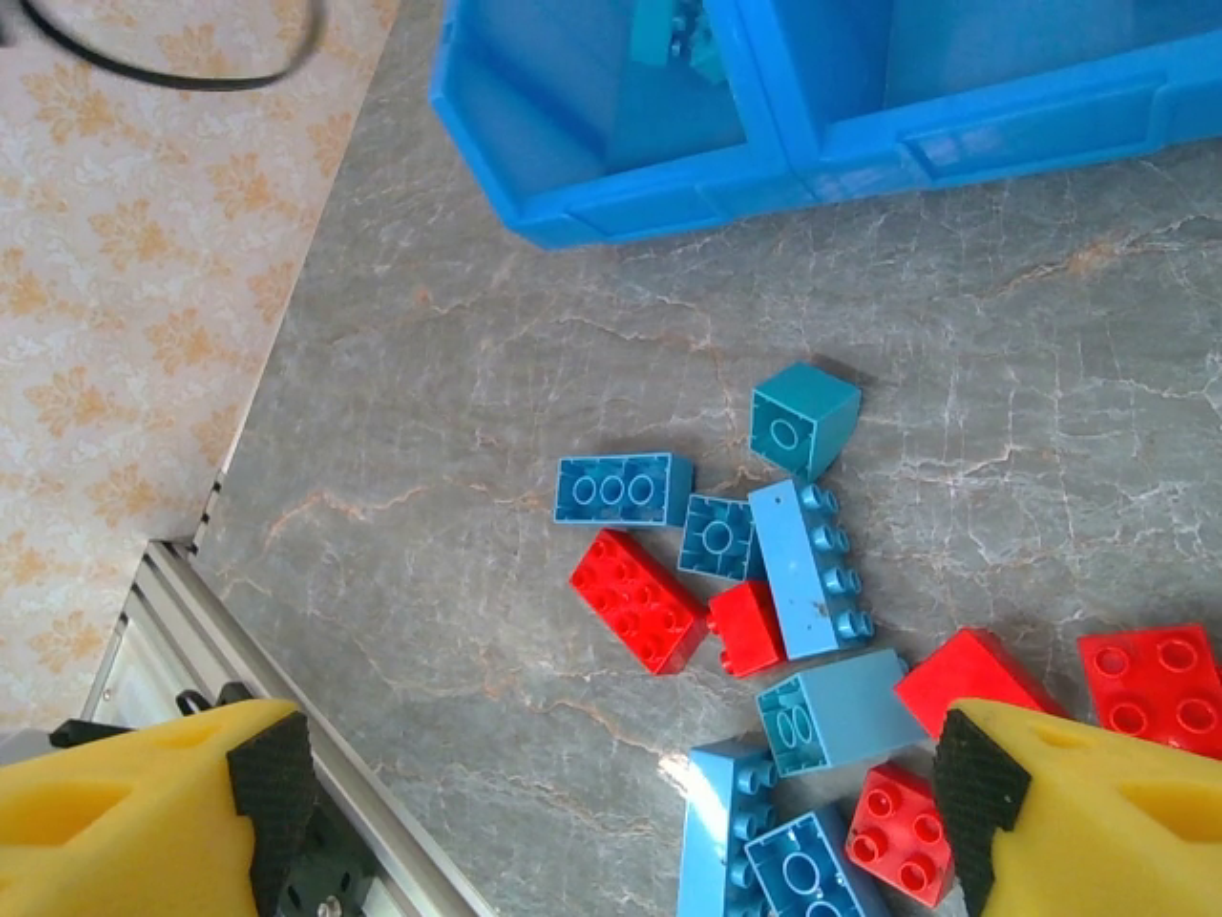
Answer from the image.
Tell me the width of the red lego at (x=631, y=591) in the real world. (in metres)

Approximately 0.04 m.

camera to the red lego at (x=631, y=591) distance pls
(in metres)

Looks like 0.33 m.

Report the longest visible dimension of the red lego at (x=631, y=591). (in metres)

Looks like 0.06 m.

